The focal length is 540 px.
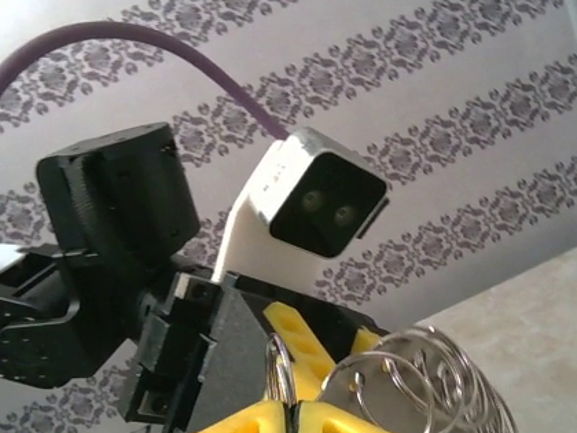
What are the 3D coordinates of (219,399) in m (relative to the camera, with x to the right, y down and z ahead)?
(-0.023, 0.060, 0.177)

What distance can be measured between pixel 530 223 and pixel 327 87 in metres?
0.352

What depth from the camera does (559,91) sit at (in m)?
0.734

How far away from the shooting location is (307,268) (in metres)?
0.233

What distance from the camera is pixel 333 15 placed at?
677 mm

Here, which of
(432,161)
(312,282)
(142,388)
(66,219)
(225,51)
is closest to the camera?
(142,388)

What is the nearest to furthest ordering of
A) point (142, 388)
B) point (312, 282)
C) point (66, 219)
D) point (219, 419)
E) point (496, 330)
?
point (219, 419)
point (142, 388)
point (312, 282)
point (66, 219)
point (496, 330)

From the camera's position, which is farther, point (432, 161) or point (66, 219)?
point (432, 161)

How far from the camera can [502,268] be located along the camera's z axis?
0.776 meters

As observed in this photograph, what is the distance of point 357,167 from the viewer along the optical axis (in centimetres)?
20.9

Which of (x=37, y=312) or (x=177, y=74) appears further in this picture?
(x=177, y=74)

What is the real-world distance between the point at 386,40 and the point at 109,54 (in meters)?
0.344

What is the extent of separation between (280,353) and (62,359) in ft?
0.568

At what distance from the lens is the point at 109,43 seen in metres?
0.650

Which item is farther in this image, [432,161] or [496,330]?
[432,161]

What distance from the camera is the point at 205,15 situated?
2.157ft

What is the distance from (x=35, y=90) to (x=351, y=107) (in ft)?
1.277

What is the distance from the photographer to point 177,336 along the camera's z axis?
200 millimetres

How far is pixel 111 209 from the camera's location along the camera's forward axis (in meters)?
0.254

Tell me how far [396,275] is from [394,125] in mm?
207

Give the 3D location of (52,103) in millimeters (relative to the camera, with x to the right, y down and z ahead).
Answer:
(-285, -136, 656)

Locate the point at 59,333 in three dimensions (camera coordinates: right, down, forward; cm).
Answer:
(-11.9, 6.1, 27.8)

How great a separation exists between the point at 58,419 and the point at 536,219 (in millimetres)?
727
